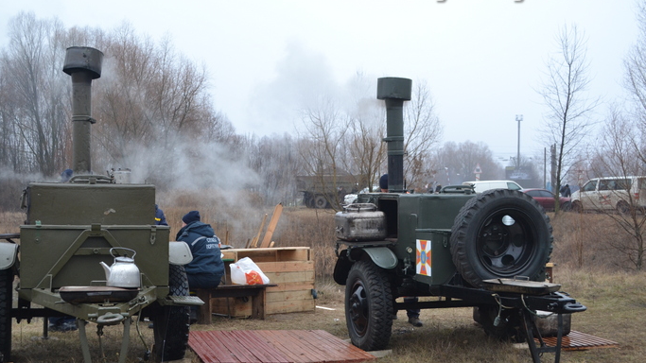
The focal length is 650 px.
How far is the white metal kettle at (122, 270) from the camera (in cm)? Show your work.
Edges: (120, 246), (120, 288)
True size ≈ 28.5 cm
Size in the image = 288 − 246 = 42 px
Depth = focal length × true size ÷ size in the image = 650 × 28.5 ÷ 42 = 441.1 cm
